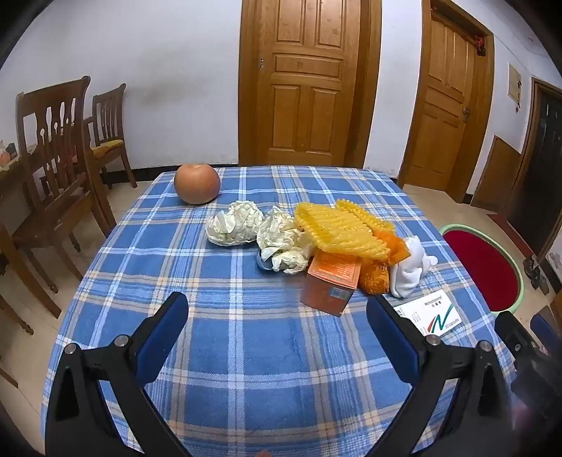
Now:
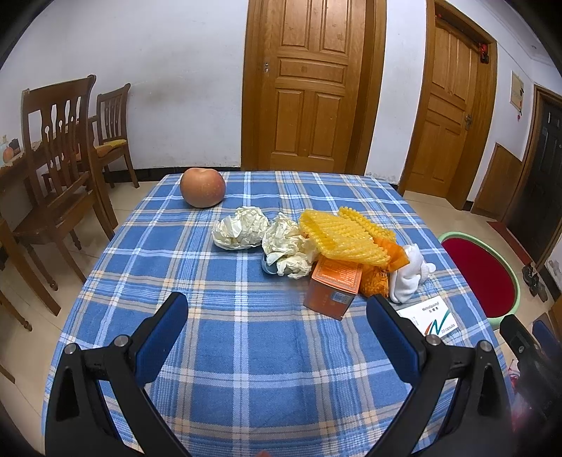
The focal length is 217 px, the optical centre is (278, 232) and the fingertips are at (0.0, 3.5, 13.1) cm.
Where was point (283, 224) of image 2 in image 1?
[278, 218]
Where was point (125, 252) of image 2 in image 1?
[119, 251]
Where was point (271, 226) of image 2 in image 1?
[266, 220]
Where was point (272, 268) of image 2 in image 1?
[267, 263]
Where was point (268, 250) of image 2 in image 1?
[263, 245]
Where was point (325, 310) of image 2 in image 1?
[322, 306]
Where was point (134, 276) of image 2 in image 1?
[128, 275]
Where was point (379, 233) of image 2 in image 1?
[378, 225]
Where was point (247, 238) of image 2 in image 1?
[241, 234]
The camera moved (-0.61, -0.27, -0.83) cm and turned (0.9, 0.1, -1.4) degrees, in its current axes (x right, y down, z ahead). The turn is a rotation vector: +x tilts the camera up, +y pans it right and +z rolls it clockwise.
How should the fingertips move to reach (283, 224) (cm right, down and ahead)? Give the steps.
Match in image 1: (278, 218)
Lens distortion: small
Without the rotation = (278, 218) rotated by (-0.9, -0.1, 1.4) degrees = (278, 221)
Parallax in x = 278 − 283 = -5 px, too small to triangulate
Estimated depth ≈ 22.6 cm
Right of the camera = (x − centre x) × depth ÷ focal length = (283 − 278) × 22.6 ÷ 217 = 0.5 cm
Down from the camera = (y − centre y) × depth ÷ focal length = (224 − 232) × 22.6 ÷ 217 = -0.8 cm
From the fingertips = (right, down, depth) − fingertips = (0.5, -0.8, 22.6) − (0.0, 3.5, 13.1) = (0.5, -4.3, 9.5) cm
Would closing now pinch that exact spot? no
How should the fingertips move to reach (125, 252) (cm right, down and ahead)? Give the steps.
Match in image 1: (119, 251)
Lens distortion: too large to triangulate
Estimated depth ≈ 24.8 cm
Right of the camera ≈ -21.6 cm
Down from the camera ≈ 2.8 cm
From the fingertips = (right, down, depth) − fingertips = (-21.6, 2.8, 24.8) − (0.0, 3.5, 13.1) = (-21.6, -0.7, 11.7) cm
Would closing now pinch that exact spot? no
